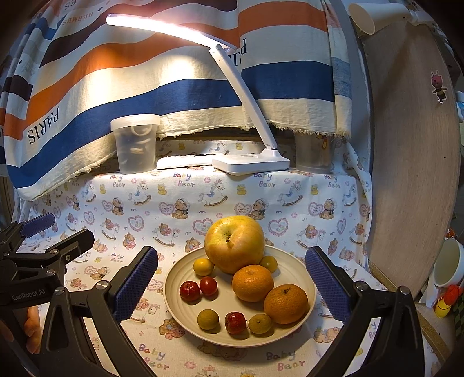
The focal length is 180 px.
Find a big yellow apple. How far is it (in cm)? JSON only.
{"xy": [234, 241], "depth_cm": 21.8}
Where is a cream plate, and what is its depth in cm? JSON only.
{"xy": [292, 271], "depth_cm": 23.9}
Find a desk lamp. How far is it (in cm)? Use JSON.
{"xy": [269, 160], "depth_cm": 29.7}
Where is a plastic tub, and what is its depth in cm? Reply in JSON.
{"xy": [134, 131], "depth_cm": 26.7}
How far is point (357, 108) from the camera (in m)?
0.280
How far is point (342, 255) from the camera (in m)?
0.299
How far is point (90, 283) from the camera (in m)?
0.189
